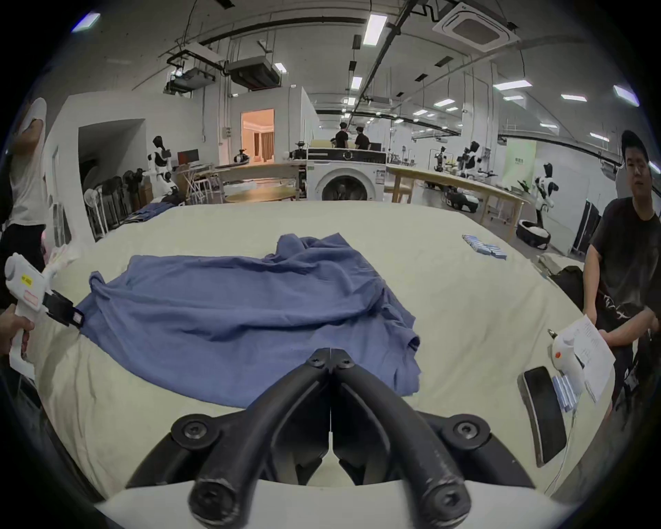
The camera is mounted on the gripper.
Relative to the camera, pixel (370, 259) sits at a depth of 437 millimetres.
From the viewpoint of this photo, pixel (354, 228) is 603 millimetres away.
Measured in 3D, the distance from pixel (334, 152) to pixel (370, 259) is 1117 millimetres.
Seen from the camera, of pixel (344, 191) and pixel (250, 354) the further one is pixel (344, 191).
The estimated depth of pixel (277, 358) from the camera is 220 millimetres.
